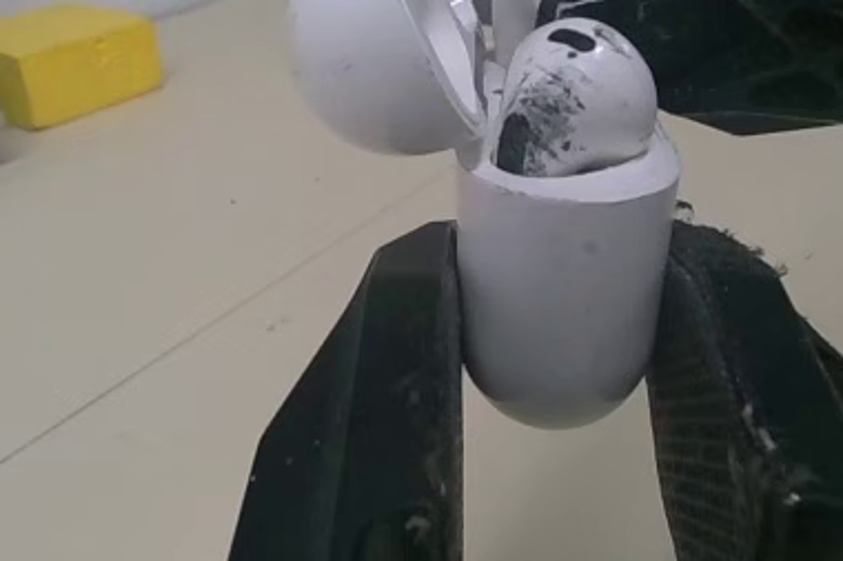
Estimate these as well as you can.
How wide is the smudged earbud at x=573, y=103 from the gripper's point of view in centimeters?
1.3 cm
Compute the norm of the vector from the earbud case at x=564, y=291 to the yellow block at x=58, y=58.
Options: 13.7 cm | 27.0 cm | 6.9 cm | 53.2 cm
53.2 cm
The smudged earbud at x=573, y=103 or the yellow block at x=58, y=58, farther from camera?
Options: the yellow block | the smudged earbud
the yellow block
